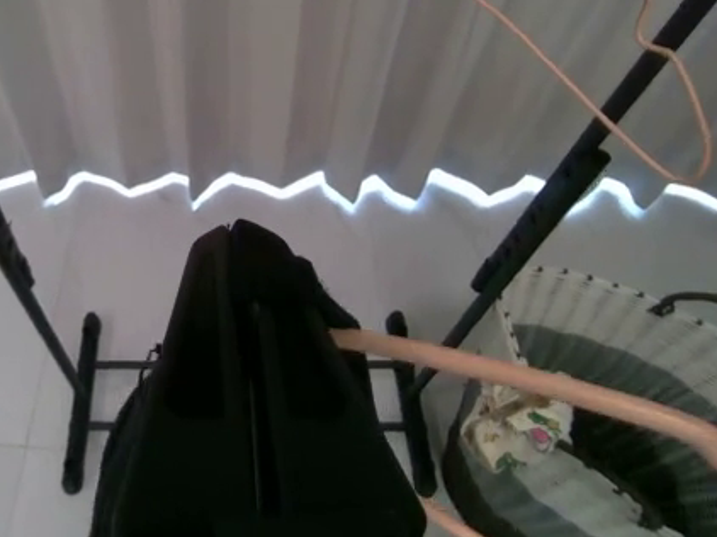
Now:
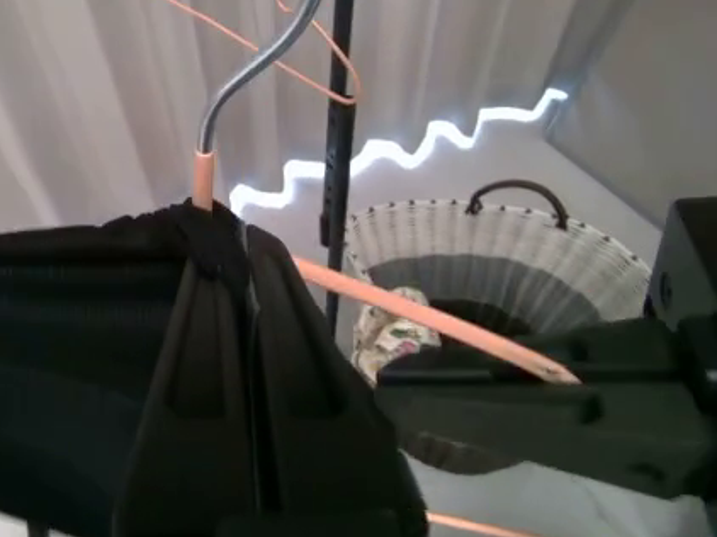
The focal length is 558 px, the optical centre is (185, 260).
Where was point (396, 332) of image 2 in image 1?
[535, 416]
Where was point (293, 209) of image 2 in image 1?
[419, 218]
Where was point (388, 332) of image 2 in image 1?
[526, 413]
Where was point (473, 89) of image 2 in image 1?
[676, 162]
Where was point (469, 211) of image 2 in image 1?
[654, 311]
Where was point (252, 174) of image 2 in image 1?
[395, 172]
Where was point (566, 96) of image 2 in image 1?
out of view
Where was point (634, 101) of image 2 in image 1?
out of view
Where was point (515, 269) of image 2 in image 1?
[672, 385]
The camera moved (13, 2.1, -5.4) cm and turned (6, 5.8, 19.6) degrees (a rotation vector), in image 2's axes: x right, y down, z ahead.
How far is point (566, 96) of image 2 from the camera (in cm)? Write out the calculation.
Match in image 1: out of view, so can't triangulate
Estimated depth ~ 157.3 cm
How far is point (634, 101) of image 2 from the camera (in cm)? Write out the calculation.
Match in image 1: out of view, so can't triangulate
Estimated depth ~ 137.3 cm
